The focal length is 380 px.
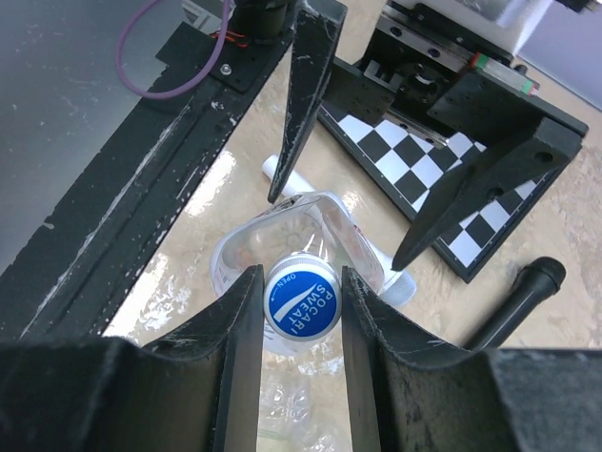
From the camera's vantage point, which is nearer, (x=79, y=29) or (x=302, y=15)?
(x=302, y=15)

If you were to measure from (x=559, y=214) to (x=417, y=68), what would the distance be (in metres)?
0.486

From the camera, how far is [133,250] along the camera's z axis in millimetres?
408

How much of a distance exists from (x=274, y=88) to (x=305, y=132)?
12.33 inches

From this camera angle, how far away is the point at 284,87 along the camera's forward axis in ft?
1.643

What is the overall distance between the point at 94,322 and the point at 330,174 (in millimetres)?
316

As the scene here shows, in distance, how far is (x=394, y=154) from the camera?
48.9 centimetres

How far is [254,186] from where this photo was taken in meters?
0.459

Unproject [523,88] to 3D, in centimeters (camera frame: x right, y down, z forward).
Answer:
(9.9, -6.1, 16.4)

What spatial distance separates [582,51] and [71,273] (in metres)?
0.814

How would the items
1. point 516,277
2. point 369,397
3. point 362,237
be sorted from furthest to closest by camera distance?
point 516,277 > point 362,237 > point 369,397

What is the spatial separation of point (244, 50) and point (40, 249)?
337 mm

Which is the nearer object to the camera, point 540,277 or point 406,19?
point 406,19

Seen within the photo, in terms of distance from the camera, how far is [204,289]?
1.370 feet

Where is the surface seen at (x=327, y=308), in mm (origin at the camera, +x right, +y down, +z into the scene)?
(7, 22, 99)

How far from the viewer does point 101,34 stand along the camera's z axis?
456 millimetres

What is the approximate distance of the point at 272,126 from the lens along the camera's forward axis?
48.3 centimetres

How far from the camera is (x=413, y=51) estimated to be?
7.43 inches

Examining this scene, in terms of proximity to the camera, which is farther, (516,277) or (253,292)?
(516,277)

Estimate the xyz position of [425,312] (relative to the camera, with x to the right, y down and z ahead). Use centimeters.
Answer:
(15.7, 10.9, 46.7)

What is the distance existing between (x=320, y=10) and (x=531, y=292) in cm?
45.5

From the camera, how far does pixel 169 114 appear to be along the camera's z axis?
0.450 m

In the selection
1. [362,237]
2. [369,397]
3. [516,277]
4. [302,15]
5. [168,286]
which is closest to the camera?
[369,397]
